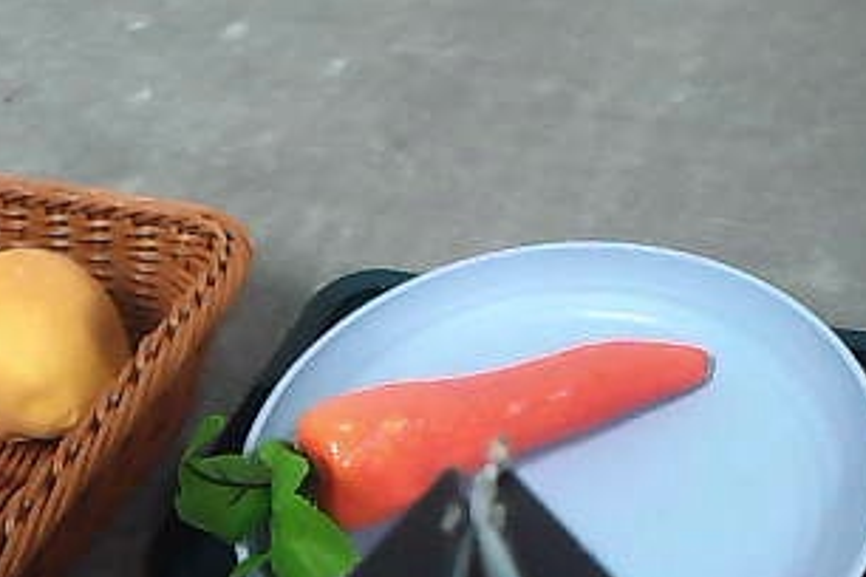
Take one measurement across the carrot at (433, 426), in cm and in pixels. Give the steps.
True size ≈ 11.6 cm
Edge pixels: (317, 476), (638, 340)
Size in pixels = √((638 − 317)² + (476 − 340)²) = 349 px
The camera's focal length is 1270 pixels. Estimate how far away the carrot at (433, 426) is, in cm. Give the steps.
Distance from the camera = focal length × true size / size in pixels = 1270 × 11.6 / 349 = 42.2 cm
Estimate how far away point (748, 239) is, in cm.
50.0
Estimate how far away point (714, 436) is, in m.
0.415
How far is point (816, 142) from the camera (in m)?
0.540
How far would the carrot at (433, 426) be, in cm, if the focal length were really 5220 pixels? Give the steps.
Distance from the camera = focal length × true size / size in pixels = 5220 × 11.6 / 349 = 173.5 cm
